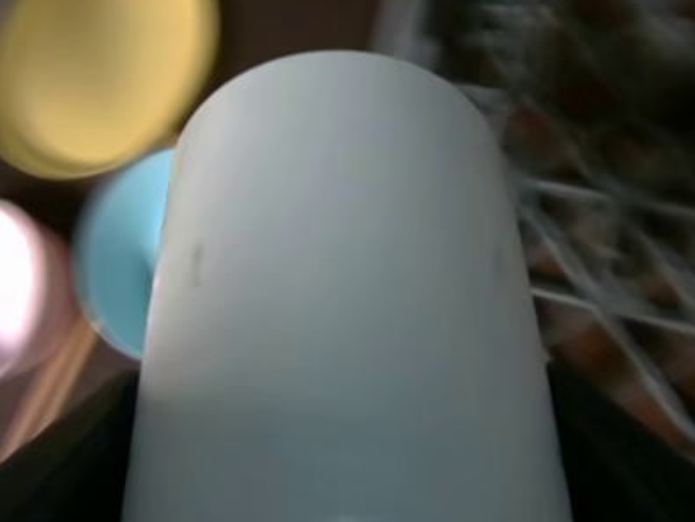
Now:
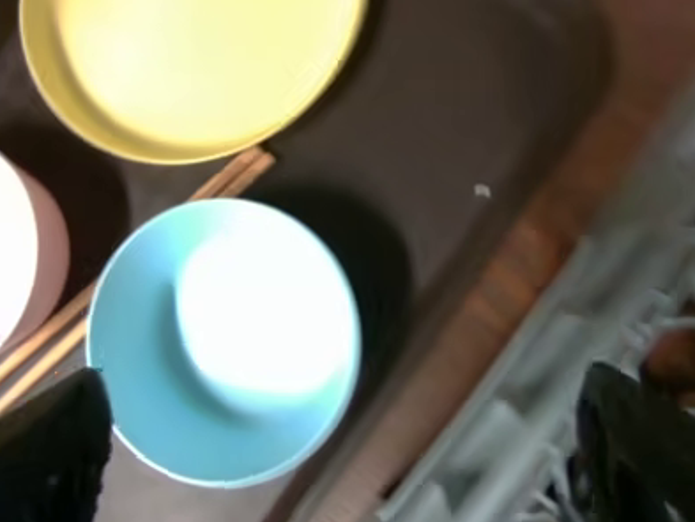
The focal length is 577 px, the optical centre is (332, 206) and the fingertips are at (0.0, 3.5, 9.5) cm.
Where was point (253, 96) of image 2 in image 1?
[156, 98]
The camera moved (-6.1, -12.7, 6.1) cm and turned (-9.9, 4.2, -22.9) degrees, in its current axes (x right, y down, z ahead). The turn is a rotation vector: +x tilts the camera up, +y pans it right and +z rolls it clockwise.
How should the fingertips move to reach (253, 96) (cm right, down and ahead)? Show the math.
In image 1: (156, 98)
Lens distortion: small
Corrected for the turn = (156, 98) rotated by (9.9, -4.2, 22.9) degrees = (180, -87)
Shift in y = -87 − 96 = -183 px
Pixels from centre = -87 − 206 = -293 px
Depth = (focal length × move down − pixels from centre × move ahead) / shift = (577 × (-12.7) − (-293) × 6.1) / (-183) = (-7327.9 − (-1787.3)) / (-183) = -5540.6 / (-183) = 30.3 cm
Right of the camera = (x − centre x) × depth / focal length = (253 − 332) × 30.3 / 577 = -4.1 cm
Down from the camera = (y − centre y) × depth / focal length = (96 − 206) × 30.3 / 577 = -5.8 cm
From the fingertips = (right, down, depth) − fingertips = (-4.1, -5.8, 30.3) − (0.0, 3.5, 9.5) = (-4.1, -9.3, 20.8) cm
Between the fingers? no
